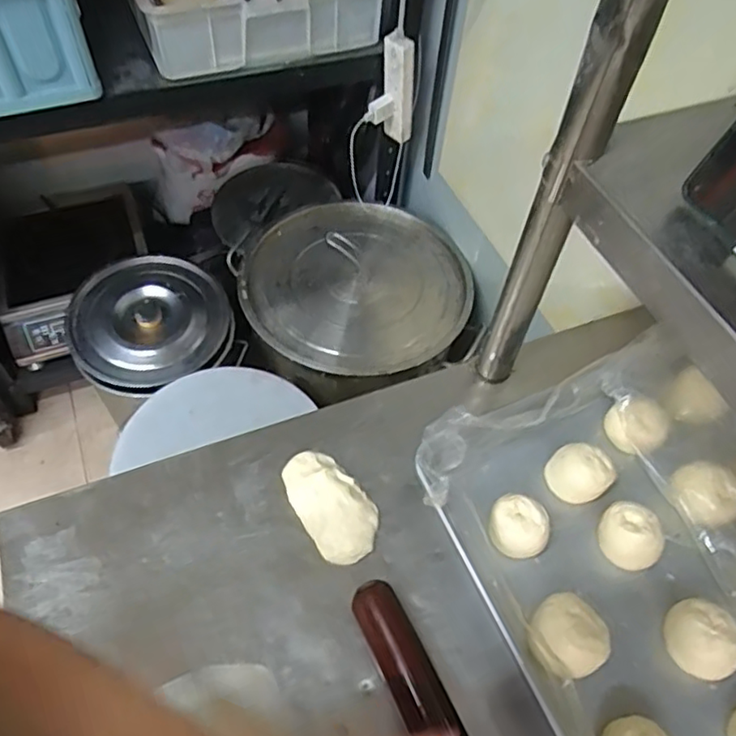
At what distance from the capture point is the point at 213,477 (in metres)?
0.612

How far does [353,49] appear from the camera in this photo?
1.121 metres

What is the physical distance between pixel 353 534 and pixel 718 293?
35.4 centimetres

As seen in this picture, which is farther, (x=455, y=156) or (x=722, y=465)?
(x=455, y=156)

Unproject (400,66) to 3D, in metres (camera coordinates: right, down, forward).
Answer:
(0.059, -0.544, 1.124)

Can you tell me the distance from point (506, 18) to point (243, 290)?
672 millimetres

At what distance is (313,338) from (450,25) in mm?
628

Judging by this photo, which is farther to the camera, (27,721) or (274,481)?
(274,481)

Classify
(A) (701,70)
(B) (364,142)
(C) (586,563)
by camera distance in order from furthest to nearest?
(B) (364,142) > (A) (701,70) > (C) (586,563)

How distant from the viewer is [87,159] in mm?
1694

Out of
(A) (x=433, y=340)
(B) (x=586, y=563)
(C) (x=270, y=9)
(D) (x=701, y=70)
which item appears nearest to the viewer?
(B) (x=586, y=563)

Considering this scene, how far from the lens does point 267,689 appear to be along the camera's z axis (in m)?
0.503

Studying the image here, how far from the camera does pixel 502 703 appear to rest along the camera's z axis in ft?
1.660

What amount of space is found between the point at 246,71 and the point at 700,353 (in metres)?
0.857

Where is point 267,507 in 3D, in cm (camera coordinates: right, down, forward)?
(-9.6, 13.3, 59.4)

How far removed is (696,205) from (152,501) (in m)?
0.517

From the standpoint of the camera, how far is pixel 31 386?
1526mm

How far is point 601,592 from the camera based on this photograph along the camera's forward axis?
572 millimetres

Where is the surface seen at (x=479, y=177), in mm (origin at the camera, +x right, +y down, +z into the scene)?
(234, -402, 1313)

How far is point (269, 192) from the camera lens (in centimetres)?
156.5

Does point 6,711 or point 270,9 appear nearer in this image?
point 6,711

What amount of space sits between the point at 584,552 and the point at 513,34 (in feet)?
2.826

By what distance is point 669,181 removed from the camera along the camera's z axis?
44.3 centimetres
